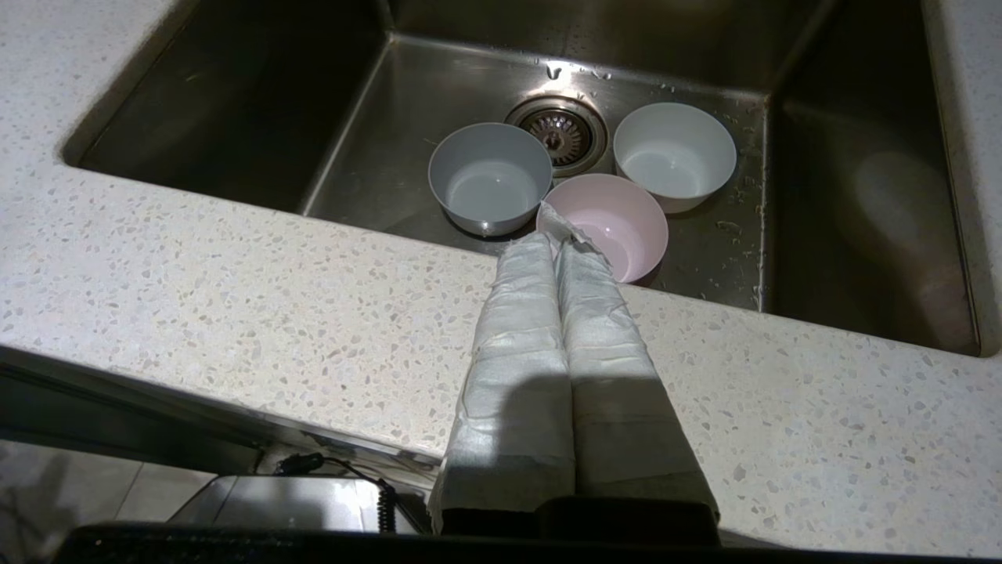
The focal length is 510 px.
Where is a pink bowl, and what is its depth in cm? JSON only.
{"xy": [607, 222], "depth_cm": 49.0}
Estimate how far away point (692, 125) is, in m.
0.531
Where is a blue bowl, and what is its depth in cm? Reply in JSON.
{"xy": [489, 176], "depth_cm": 53.0}
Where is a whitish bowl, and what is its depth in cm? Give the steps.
Position in the image: (675, 153)
Opposite edges: (631, 112), (717, 189)
Size in the image = sqrt((717 - 631)**2 + (189 - 112)**2) = 115 px
Actual size ~ 12.0 cm
Depth = focal length * actual size / size in the image = 510 * 12.0 / 115 = 53.2 cm
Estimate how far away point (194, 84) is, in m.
0.369
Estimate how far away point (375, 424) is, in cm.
21.0
